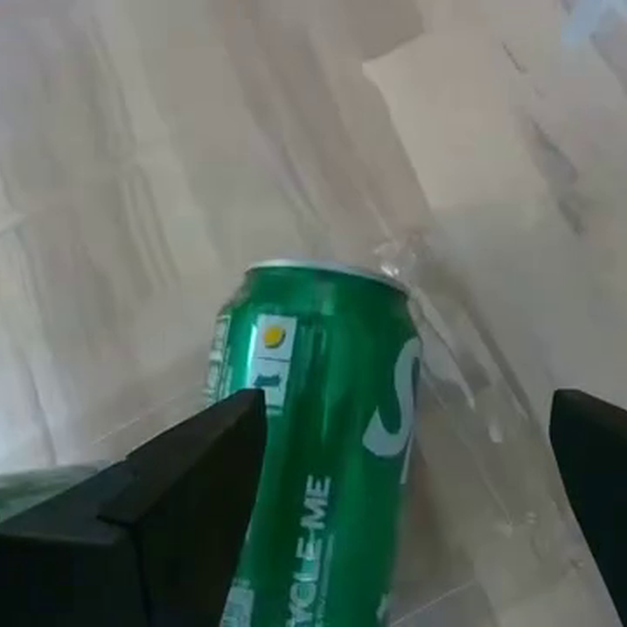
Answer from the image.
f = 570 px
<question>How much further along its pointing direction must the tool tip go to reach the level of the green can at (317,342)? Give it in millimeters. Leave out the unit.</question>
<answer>18</answer>
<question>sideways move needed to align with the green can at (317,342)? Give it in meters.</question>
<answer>left 0.021</answer>
